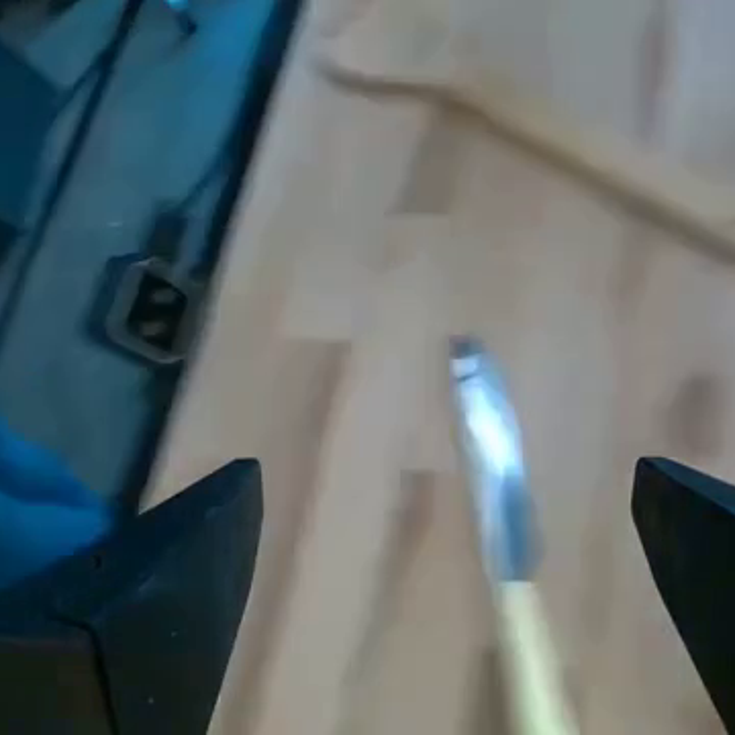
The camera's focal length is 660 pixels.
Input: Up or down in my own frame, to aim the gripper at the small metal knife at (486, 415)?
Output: You'd move down.
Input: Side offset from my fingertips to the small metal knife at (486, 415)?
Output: 29 mm right.
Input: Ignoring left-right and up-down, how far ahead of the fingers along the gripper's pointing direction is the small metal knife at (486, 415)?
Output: The small metal knife at (486, 415): 164 mm.
